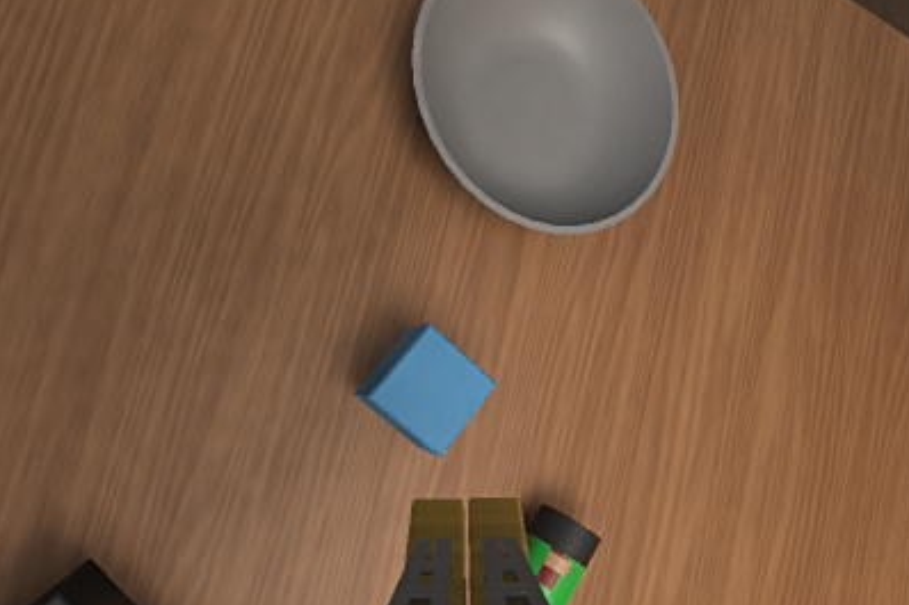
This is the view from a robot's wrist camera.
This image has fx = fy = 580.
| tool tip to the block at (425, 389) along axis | 7.4 centimetres. |
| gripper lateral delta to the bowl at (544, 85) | Right: 3.4 centimetres. |
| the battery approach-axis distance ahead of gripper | 7.1 centimetres. |
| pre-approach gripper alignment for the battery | Right: 3.4 centimetres and down: 7.2 centimetres. |
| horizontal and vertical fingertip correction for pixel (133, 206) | Left: 10.8 centimetres and up: 4.7 centimetres. |
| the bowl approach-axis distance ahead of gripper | 16.6 centimetres. |
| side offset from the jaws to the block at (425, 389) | Left: 1.2 centimetres. |
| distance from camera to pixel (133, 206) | 19.0 centimetres. |
